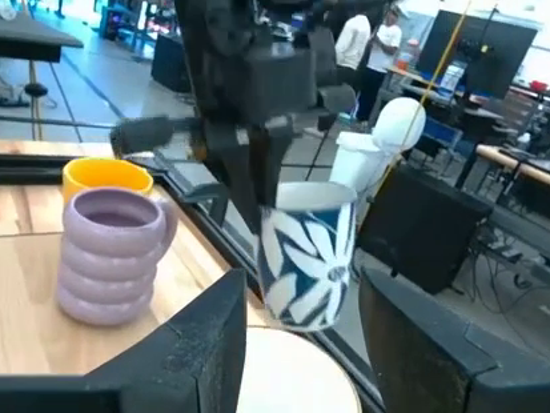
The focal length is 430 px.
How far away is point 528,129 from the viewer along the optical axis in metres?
2.950

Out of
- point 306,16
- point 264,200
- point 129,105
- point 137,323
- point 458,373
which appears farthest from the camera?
point 129,105

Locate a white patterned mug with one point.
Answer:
(310, 268)

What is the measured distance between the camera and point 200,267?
1.954 feet

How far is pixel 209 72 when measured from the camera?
0.281 m

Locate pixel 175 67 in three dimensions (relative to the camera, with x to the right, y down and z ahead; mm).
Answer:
(-1077, -1498, 4638)

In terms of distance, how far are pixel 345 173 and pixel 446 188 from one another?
2.246 feet

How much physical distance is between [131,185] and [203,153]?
200 millimetres

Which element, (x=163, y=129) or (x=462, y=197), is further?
(x=462, y=197)

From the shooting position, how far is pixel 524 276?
2.765 meters

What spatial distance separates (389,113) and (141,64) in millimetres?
3604

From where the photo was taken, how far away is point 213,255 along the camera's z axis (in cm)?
63.2

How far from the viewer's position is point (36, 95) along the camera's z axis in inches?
50.81

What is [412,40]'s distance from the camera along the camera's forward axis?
3.997 meters

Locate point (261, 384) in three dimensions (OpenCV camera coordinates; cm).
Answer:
(-0.8, 10.6, 25.5)

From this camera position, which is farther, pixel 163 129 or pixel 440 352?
pixel 163 129

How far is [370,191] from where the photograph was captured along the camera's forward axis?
2940mm

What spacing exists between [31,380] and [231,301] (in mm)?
51
